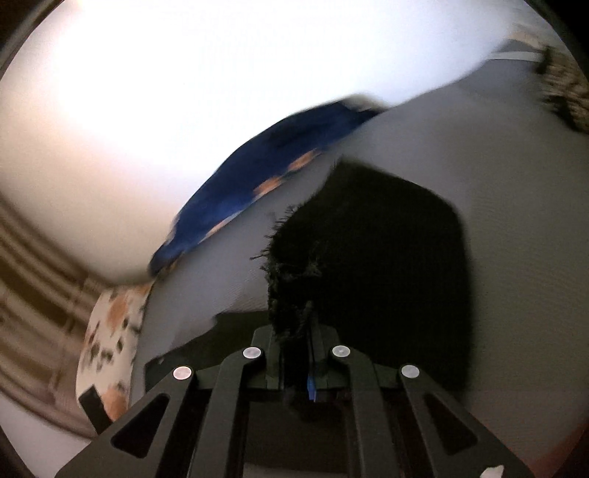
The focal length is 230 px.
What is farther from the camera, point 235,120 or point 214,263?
point 214,263

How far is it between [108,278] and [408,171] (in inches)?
54.95

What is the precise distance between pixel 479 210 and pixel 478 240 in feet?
0.134

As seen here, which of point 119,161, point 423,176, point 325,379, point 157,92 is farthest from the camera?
point 119,161

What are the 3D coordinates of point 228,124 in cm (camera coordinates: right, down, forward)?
(-15.3, -29.3, 45.8)

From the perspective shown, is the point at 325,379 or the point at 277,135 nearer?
the point at 325,379

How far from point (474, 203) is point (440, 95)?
1.028 ft

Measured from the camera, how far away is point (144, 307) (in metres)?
0.750

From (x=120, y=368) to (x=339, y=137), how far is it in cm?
100.5

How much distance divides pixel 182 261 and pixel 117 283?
69.9 centimetres

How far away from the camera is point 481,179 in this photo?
207 mm

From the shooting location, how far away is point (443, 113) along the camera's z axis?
297 millimetres

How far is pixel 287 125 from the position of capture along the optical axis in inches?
17.37

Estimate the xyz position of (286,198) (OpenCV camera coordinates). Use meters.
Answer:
(-0.014, -0.106, 0.465)

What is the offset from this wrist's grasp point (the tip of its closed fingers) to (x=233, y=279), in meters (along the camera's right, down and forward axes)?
(-0.120, 0.023, 0.312)

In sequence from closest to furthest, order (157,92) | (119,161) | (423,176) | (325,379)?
(325,379) < (423,176) < (157,92) < (119,161)

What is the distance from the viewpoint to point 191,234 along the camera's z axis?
1.944 feet

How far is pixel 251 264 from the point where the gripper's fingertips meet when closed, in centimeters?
30.6

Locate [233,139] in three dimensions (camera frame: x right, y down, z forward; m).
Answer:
(-0.145, -0.266, 0.489)

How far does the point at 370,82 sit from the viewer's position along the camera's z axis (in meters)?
0.381

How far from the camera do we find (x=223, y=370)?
6.4 cm

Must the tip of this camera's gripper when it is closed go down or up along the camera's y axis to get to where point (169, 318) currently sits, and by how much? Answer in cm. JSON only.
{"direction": "down", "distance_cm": 16.3}

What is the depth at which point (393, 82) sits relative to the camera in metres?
0.374

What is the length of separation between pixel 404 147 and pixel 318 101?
0.747ft

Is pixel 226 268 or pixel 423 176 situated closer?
pixel 423 176

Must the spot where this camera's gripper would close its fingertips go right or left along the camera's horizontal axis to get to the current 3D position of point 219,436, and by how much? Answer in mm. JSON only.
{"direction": "left", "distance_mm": 19}

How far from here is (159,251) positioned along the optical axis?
26.96 inches
